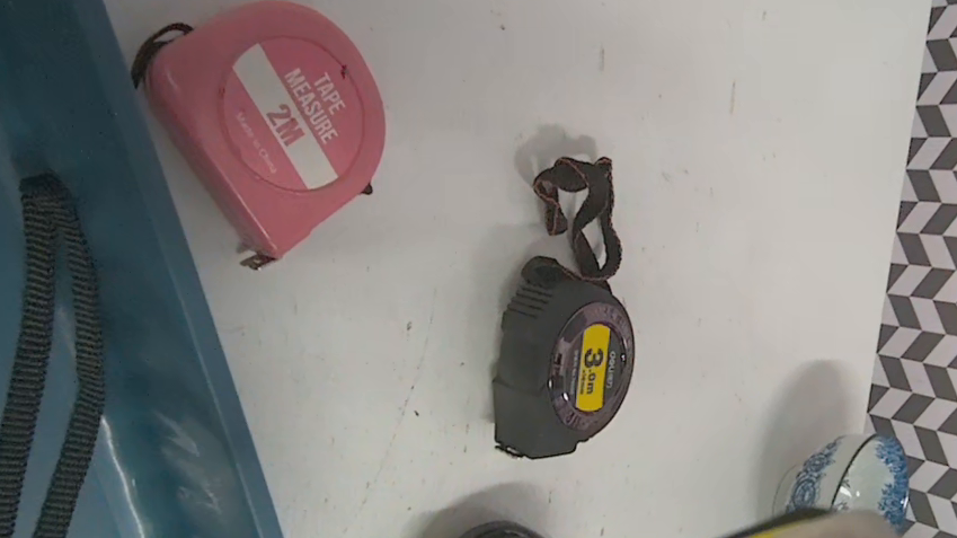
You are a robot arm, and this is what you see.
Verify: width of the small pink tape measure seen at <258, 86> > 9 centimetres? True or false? false
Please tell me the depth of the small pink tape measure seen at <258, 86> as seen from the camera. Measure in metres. roughly 0.231 metres
